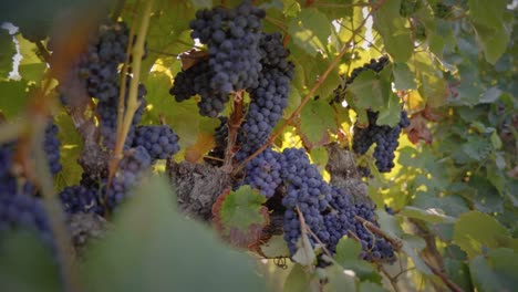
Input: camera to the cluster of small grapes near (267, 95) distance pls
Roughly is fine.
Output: 97 centimeters
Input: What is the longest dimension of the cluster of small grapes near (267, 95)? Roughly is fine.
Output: 17 centimeters
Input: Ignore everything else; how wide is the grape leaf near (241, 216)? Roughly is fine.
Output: 8 centimeters
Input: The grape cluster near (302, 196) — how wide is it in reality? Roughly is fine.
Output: 6 centimeters
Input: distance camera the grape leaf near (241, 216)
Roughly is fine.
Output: 96 centimeters
